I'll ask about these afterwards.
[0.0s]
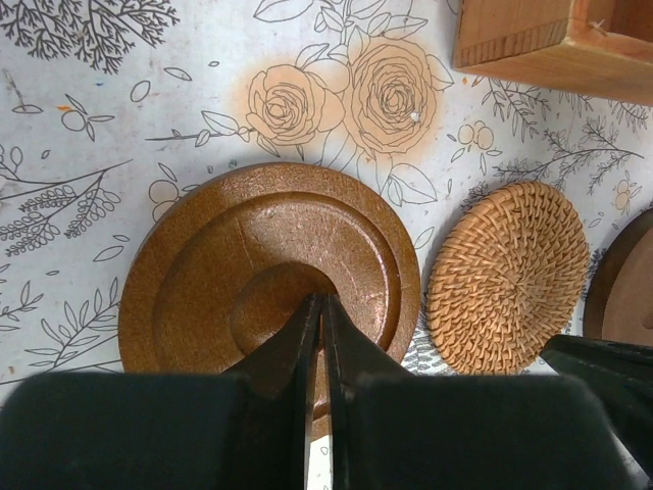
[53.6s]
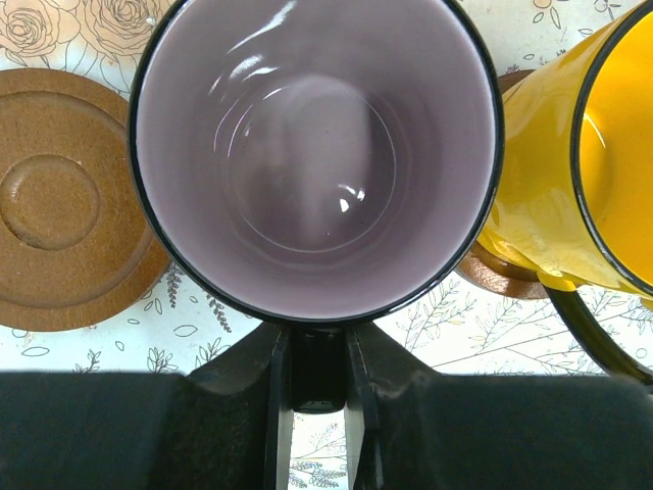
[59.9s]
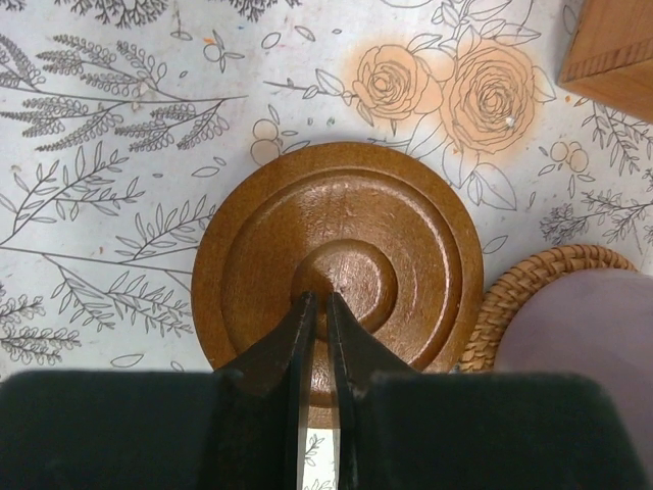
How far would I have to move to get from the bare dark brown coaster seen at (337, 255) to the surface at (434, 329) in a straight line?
Approx. 1.9 inches
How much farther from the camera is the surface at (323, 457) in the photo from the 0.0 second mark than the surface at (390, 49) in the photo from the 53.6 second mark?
2.7 inches
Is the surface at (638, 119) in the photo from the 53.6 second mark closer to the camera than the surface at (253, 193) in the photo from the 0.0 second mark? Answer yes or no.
No
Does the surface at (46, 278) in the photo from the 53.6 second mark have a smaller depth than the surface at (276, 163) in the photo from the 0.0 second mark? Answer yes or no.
No
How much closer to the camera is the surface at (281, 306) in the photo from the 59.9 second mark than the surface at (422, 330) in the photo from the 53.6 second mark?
2.0 inches
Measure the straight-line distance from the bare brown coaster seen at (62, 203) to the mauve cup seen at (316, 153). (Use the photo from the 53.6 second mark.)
Approx. 4.7 inches
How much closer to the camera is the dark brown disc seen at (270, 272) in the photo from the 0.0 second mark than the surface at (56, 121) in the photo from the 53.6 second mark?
1.0 inches
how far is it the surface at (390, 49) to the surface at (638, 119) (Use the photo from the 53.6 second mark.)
Approx. 4.9 inches
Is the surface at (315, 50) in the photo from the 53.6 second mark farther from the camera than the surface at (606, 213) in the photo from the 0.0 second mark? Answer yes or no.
No
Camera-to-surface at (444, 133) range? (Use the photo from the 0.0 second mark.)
Approx. 6.2 inches
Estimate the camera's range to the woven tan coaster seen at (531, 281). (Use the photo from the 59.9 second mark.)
Approx. 6.3 inches
